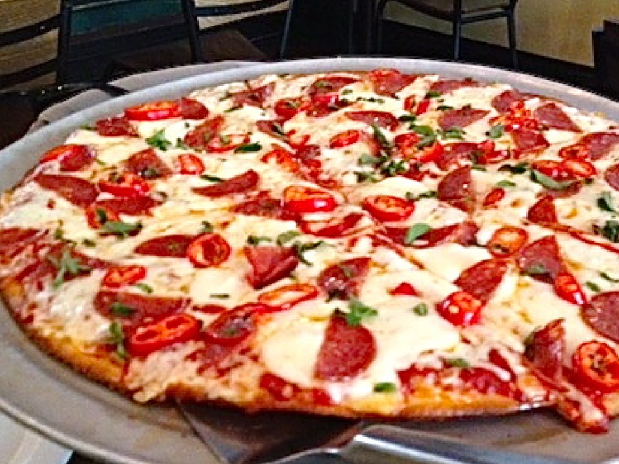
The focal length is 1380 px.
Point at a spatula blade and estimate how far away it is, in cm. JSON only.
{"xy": [264, 435], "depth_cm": 58.2}
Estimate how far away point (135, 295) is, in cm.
65.4
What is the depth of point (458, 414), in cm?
59.9
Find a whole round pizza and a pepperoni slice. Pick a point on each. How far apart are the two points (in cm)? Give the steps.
Whole round pizza: at (370, 253), depth: about 68.7 cm
Pepperoni slice: at (436, 235), depth: about 71.7 cm
Difference in the image plane: about 3.6 cm
Depth difference = 71.7 - 68.7 = 3.0 cm
Straight-line distance = sqrt(difference in the image plane^2 + depth difference^2) = sqrt(3.6^2 + 3.0^2) = 4.7 cm
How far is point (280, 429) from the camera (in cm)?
58.7
